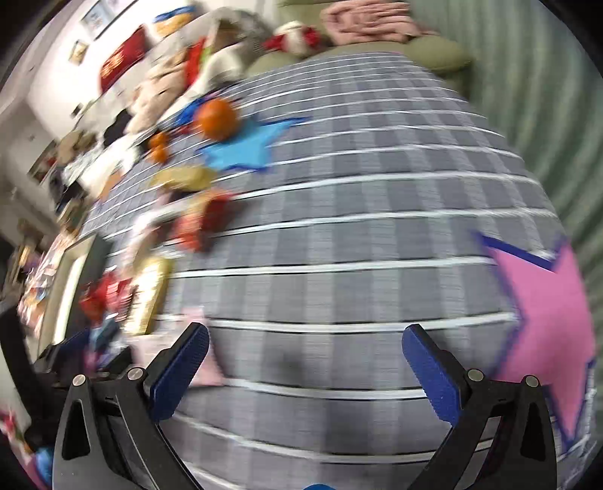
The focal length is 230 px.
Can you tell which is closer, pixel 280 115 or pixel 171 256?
pixel 171 256

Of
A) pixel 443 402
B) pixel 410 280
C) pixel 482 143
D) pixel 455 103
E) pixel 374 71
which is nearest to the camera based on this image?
pixel 443 402

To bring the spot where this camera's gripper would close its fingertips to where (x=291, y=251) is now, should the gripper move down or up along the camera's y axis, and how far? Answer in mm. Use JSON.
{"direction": "up", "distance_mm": 40}

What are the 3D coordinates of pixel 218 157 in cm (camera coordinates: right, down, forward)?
(-10.9, -12.8, 26.4)

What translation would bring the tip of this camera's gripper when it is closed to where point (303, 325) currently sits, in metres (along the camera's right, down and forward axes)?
(-0.002, 0.005, 0.008)

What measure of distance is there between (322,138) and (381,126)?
6.5 centimetres

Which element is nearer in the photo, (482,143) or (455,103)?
(482,143)

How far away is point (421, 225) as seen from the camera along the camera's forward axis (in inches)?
5.76

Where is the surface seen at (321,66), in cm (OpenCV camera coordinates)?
(3.5, -39.1, 35.6)

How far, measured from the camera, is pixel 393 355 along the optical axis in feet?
0.378

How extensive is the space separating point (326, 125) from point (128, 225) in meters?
0.302

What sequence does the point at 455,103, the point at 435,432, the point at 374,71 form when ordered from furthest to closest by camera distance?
the point at 374,71
the point at 455,103
the point at 435,432

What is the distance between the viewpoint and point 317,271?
152 mm

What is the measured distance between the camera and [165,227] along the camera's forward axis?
0.226 m

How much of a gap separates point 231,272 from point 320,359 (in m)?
0.092

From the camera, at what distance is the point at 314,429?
0.105 m

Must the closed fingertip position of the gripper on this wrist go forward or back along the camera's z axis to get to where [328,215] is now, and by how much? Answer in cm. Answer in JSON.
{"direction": "forward", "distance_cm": 4.2}

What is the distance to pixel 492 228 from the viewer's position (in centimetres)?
12.8

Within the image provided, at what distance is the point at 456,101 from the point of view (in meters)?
0.208

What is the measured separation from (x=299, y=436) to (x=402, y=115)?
1.006 feet

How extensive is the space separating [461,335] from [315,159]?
189mm

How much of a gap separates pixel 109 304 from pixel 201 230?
141 millimetres

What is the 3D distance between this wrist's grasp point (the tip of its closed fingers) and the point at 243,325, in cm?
4.7

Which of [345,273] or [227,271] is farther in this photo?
[227,271]

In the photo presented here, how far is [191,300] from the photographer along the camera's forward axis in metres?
0.170

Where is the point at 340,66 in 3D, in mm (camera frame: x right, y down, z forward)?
(70, -372, 337)

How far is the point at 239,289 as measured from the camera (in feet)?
0.530
